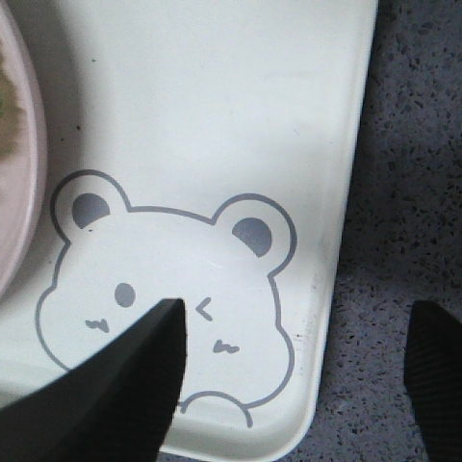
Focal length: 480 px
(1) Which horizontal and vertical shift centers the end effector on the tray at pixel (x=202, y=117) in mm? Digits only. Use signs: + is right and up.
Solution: [-37, +40]
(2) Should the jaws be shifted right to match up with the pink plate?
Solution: No
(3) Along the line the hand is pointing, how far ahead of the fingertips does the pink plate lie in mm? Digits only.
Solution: 97
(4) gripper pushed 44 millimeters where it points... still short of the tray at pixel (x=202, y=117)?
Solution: Yes
